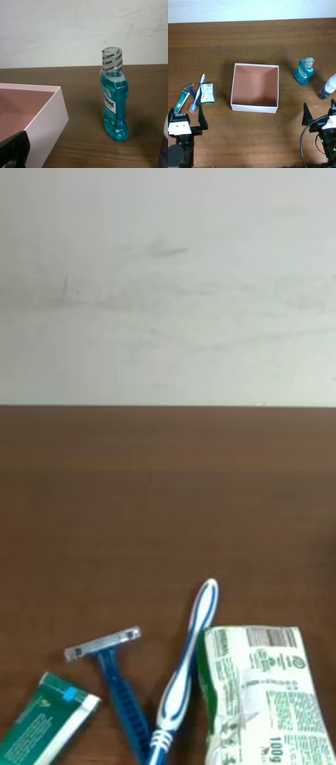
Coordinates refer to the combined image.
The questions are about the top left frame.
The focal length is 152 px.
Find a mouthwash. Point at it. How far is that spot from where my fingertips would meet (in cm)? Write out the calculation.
Where the fingertips would meet: at (100, 139), depth ≈ 9.5 cm
Mouthwash: at (114, 101), depth ≈ 25.2 cm
Ahead = object depth − fingertip depth = 25.2 − 9.5 = 15.7 cm
Right of the fingertips ≈ 2.1 cm
Down from the fingertips ≈ -0.6 cm
Total distance = √(ahead² + right² + down²) = √(15.7² + 2.1² + (-0.6)²) = 15.9 cm
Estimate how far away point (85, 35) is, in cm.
58.3
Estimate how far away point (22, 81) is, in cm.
56.9
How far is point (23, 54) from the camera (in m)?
0.657
